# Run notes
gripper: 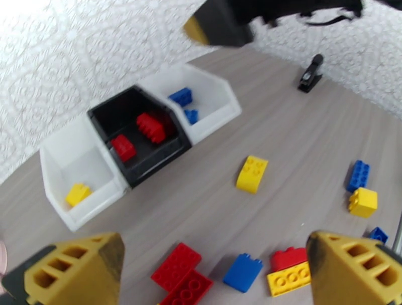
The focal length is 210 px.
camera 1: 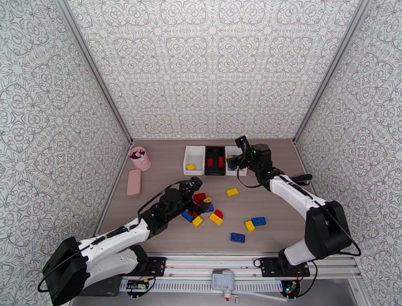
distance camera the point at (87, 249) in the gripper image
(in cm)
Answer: Roughly 6.5 cm.
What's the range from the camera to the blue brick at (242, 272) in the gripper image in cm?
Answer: About 19.7 cm from the camera.
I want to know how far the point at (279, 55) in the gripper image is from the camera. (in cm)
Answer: Looks like 70.3 cm.
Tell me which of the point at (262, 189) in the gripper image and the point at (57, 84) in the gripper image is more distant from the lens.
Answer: The point at (57, 84) in the gripper image is further.
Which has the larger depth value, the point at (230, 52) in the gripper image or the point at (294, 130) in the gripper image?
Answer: The point at (230, 52) in the gripper image is the farther one.
